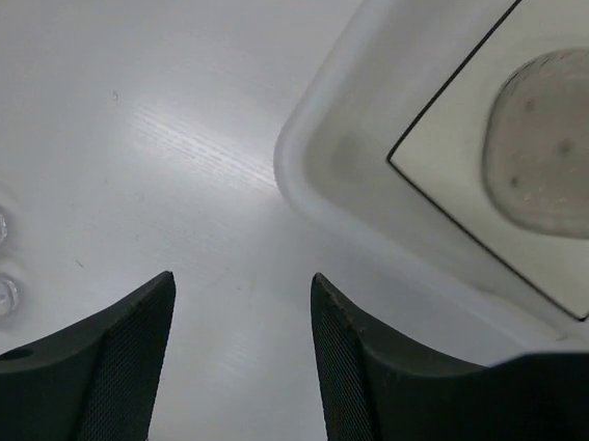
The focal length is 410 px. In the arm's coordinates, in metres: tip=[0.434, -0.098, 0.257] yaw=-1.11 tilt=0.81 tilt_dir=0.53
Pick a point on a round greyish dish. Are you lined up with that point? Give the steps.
Round greyish dish: pixel (537, 136)
Going straight down, the gripper lands at: (269, 233)
Error right in the image ~ 0.224 m
Error up in the image ~ 0.085 m
Image right, in the arm's axes = (cos(yaw), sin(yaw)) = (cos(-1.11), sin(-1.11)) = (0.445, -0.896)
Image up, in the arm's axes = (-sin(yaw), cos(yaw)) = (0.896, 0.445)
Move = error right * image right + error up * image up = 0.224 * (0.445, -0.896) + 0.085 * (0.896, 0.445) = (0.176, -0.163) m
Target = tip + move = (0.434, -0.098) + (0.176, -0.163) = (0.610, -0.261) m
Length of the move = sqrt(0.176**2 + (-0.163)**2) = 0.240 m
Lined up (within 0.02 m)? 0.240 >= 0.02, so no
